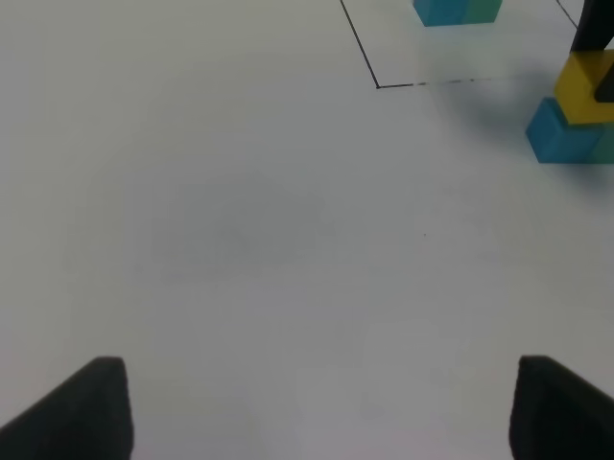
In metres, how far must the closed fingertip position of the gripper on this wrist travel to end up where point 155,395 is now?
0.25

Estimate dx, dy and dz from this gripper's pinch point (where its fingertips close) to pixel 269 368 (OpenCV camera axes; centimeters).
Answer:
(-3.0, 5.4, 23.9)

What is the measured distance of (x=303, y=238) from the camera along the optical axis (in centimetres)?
42.8

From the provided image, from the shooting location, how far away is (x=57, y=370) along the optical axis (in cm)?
34.8

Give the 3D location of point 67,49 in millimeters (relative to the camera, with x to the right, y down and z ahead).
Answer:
(-223, -168, 536)

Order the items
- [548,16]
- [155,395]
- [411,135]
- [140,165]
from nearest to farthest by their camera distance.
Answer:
[155,395] → [140,165] → [411,135] → [548,16]

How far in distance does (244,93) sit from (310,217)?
15.1 cm

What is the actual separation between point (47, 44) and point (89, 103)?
0.10 m

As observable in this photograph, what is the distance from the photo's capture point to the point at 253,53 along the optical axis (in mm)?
559

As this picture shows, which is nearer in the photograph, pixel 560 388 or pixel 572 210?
pixel 560 388

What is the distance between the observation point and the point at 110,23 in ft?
1.86

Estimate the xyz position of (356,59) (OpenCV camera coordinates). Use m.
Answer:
(0.043, -0.169, 0.567)

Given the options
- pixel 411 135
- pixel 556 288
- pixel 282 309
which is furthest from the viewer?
pixel 411 135

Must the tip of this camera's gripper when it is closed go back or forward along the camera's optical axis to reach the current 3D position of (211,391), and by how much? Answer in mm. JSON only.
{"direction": "forward", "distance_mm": 226}

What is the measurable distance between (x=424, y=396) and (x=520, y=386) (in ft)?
0.84

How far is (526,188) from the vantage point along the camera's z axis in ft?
1.58

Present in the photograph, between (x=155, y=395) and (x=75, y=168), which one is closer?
(x=155, y=395)

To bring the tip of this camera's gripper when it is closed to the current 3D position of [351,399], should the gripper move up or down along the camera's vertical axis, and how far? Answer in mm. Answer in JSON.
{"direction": "down", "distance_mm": 71}

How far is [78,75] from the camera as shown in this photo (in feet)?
1.69

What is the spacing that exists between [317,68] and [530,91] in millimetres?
205

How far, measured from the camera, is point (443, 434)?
0.35 m

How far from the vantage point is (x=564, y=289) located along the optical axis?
0.42m

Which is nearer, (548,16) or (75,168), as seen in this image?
(75,168)

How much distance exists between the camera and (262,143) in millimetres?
486

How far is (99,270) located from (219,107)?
18.7 centimetres

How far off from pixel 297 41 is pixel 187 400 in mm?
373

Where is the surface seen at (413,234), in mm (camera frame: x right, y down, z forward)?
(77, 0, 441)
